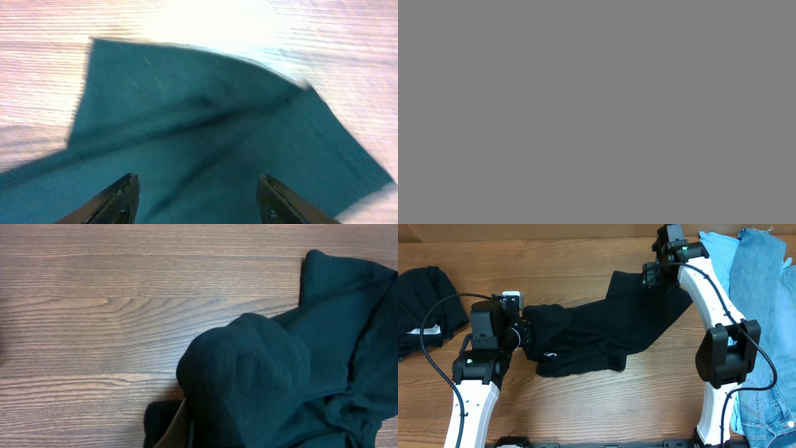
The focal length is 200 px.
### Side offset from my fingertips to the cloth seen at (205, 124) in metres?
right 0.008 meters

